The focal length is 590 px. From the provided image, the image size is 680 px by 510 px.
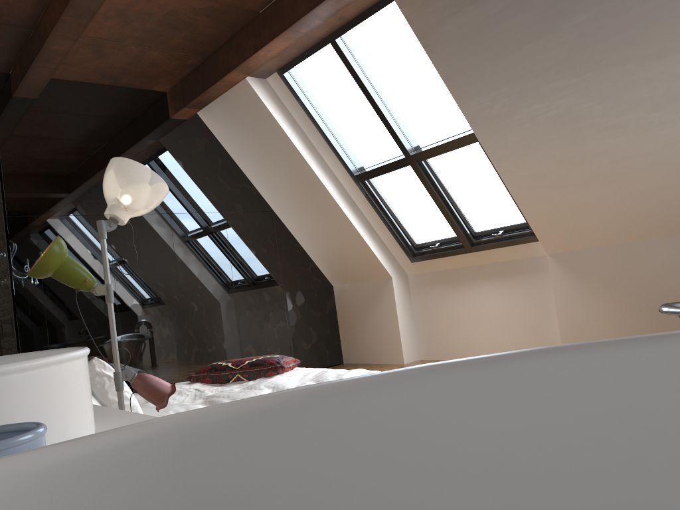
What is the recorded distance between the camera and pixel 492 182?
5449 mm

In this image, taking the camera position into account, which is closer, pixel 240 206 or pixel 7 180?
pixel 7 180

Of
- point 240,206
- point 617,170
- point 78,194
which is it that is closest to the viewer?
point 617,170

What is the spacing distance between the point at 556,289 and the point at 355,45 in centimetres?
280

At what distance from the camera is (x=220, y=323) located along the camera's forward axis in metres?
6.55

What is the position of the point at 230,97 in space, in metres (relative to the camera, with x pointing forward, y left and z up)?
(6.21, 1.16, 1.66)

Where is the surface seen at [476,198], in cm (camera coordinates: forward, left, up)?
(568, -132, 55)

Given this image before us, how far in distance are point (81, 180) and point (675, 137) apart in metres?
5.15

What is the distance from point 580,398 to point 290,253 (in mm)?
7104

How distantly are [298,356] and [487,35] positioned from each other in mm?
4350

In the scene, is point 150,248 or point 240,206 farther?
point 240,206

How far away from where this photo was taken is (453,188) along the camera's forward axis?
576 cm

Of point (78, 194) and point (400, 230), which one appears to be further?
point (400, 230)

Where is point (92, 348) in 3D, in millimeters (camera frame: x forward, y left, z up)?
(5659, 2377, -897)

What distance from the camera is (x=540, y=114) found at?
14.4 feet

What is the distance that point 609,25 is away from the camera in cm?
372

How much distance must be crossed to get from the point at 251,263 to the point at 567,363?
22.3ft

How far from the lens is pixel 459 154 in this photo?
5.42m

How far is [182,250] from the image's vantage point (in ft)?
20.9

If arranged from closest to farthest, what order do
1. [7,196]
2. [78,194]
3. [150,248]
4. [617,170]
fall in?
[617,170] < [7,196] < [78,194] < [150,248]

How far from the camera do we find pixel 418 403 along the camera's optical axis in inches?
8.1

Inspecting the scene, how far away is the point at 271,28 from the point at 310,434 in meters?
5.12

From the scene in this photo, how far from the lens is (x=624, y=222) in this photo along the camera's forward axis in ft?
15.2
